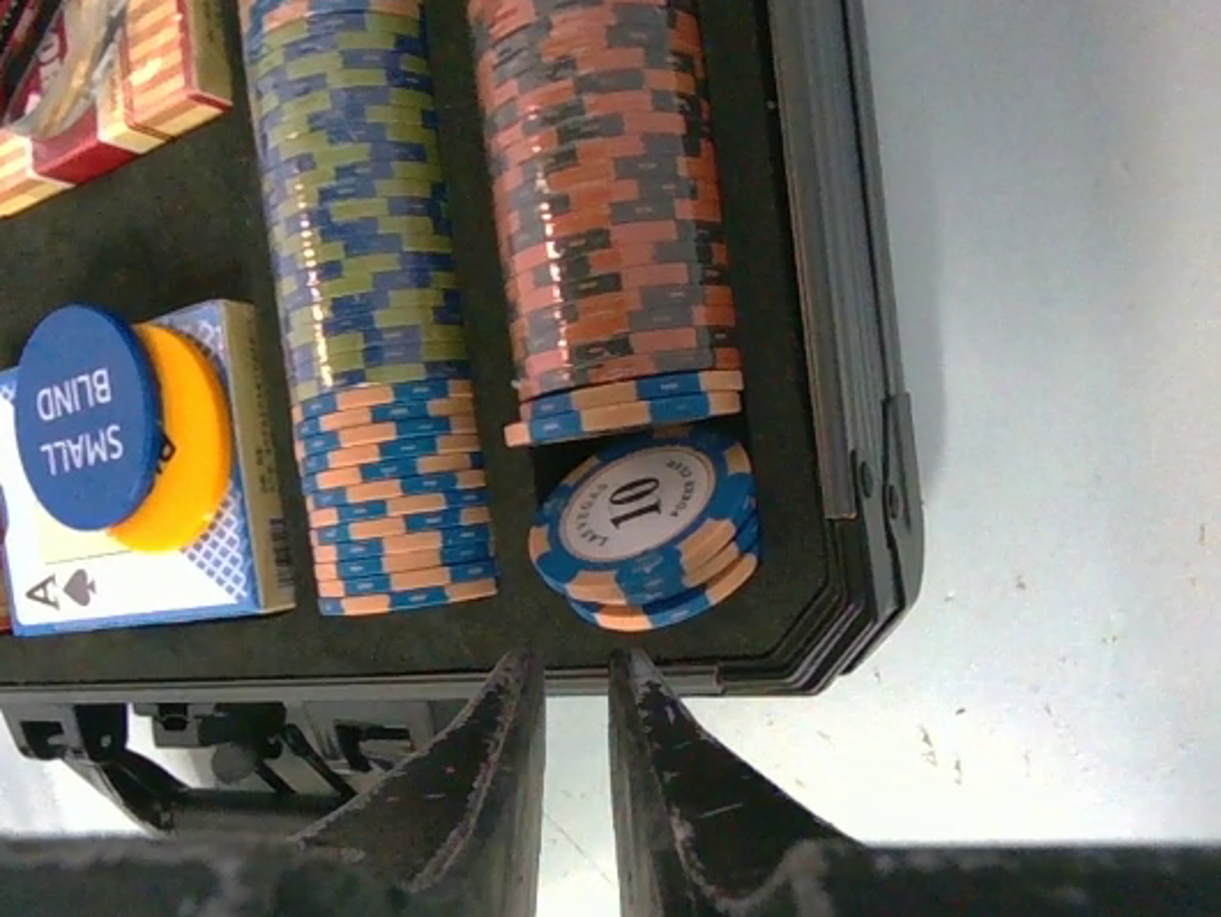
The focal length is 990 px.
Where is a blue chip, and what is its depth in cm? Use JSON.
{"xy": [86, 379], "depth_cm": 21.1}
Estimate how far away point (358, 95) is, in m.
0.173
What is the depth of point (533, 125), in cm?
15.3
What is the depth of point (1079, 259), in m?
0.177
